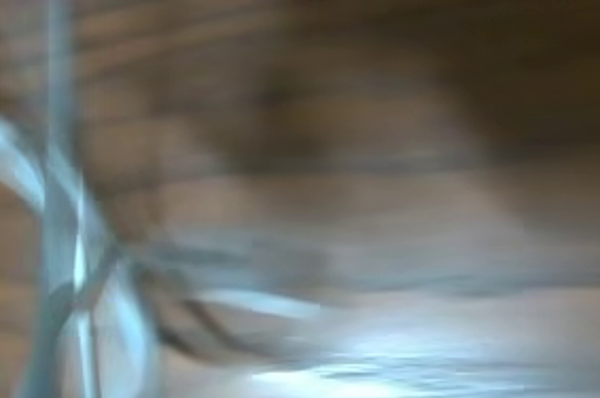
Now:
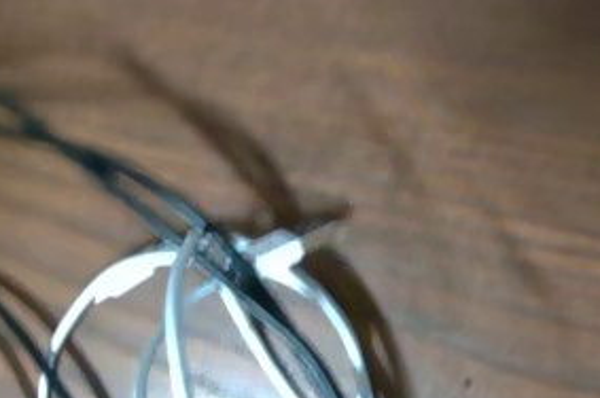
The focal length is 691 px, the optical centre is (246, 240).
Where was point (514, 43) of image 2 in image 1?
out of view
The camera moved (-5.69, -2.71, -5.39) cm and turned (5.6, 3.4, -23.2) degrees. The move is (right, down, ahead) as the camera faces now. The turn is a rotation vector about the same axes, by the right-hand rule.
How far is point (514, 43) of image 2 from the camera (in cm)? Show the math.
In image 1: out of view, so can't triangulate
Depth ≈ 18.6 cm
